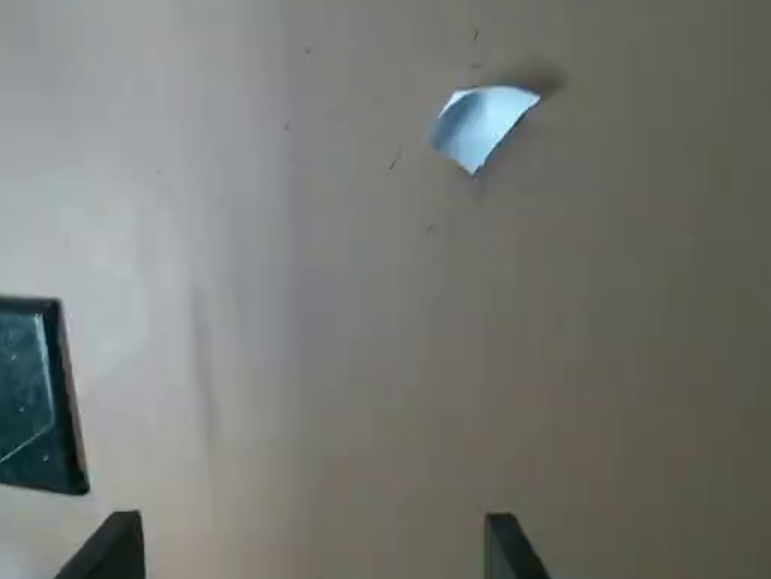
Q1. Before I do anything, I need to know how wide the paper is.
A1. 0.061 m

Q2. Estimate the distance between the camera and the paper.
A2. 0.412 m

